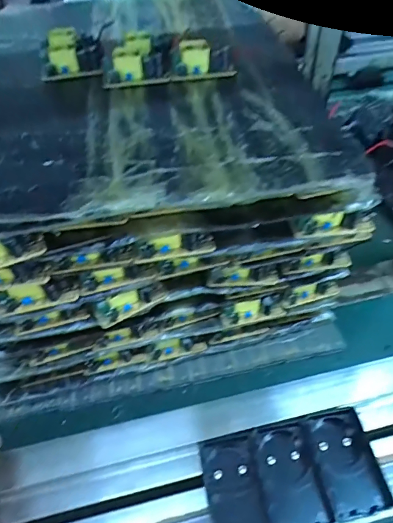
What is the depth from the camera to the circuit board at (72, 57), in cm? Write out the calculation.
Opposite edges: (44, 54), (103, 54)
Actual size parallel to the image plane: about 6.1 cm
Size in the image = 103 - 44 = 59 px
Focal length: about 400 px
Distance = focal length * actual size / size in the image = 400 * 6.1 / 59 = 41.4 cm
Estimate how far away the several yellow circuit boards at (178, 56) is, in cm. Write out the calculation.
Opposite edges: (103, 62), (229, 51)
Actual size parallel to the image plane: about 12.6 cm
Size in the image = sqrt((229 - 103)^2 + (62 - 51)^2) = 126 px
Distance = focal length * actual size / size in the image = 400 * 12.6 / 126 = 40.0 cm
